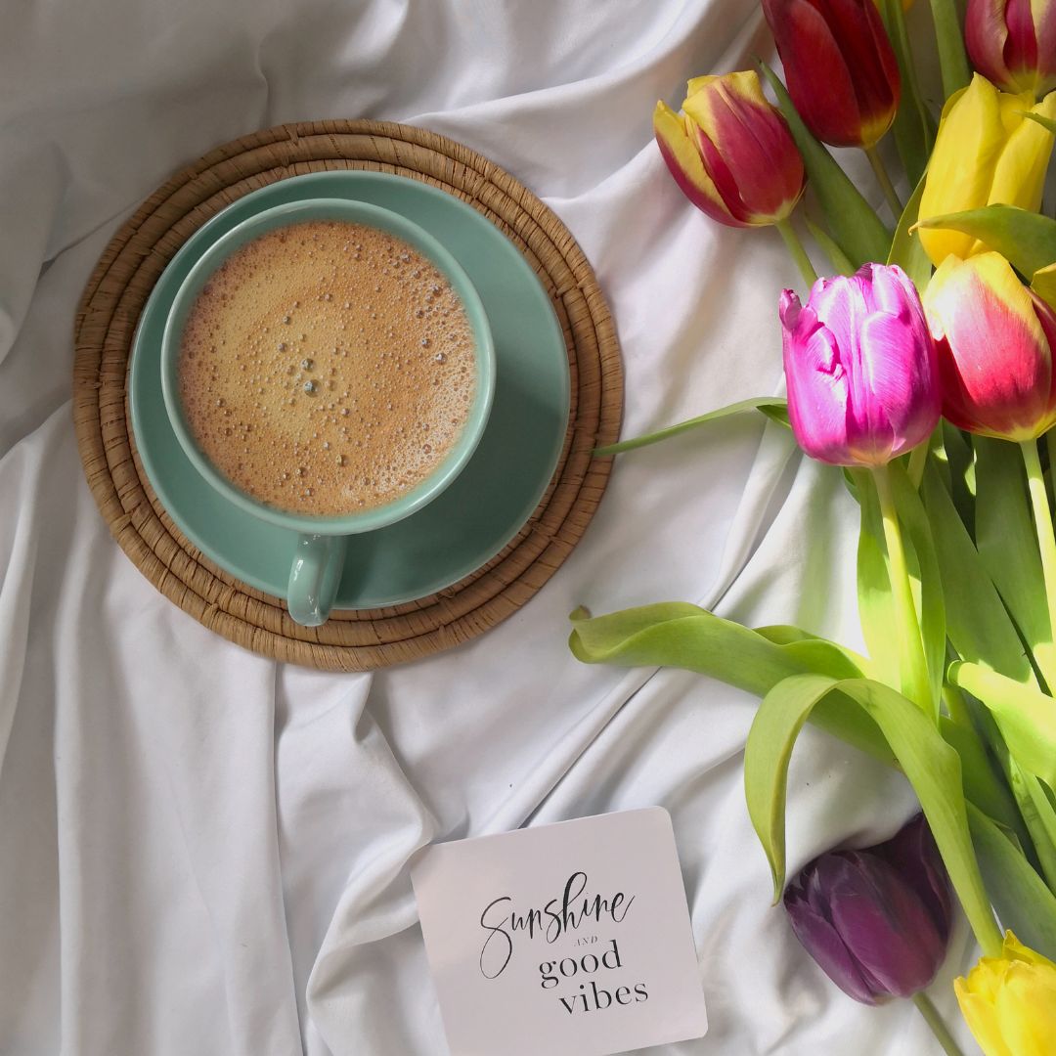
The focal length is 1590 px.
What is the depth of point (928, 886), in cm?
54.2
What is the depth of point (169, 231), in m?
0.559
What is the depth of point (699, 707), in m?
0.560
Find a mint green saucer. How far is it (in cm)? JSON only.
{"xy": [484, 475], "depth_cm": 55.1}
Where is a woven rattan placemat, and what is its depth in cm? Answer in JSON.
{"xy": [133, 485], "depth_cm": 55.7}
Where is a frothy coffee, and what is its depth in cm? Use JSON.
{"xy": [327, 369], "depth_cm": 50.5}
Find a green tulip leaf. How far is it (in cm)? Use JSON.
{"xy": [726, 659], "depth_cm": 52.3}
